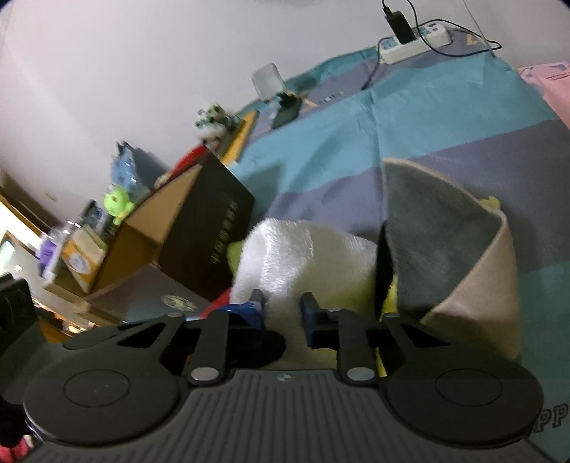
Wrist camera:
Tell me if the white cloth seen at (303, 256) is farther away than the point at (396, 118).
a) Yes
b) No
b
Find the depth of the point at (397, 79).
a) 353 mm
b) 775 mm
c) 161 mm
a
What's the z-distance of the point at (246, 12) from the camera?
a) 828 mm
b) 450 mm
b
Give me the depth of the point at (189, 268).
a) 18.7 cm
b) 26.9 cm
b
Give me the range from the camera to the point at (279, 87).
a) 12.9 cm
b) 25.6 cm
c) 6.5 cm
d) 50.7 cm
d
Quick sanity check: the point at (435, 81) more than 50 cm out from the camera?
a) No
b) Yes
a
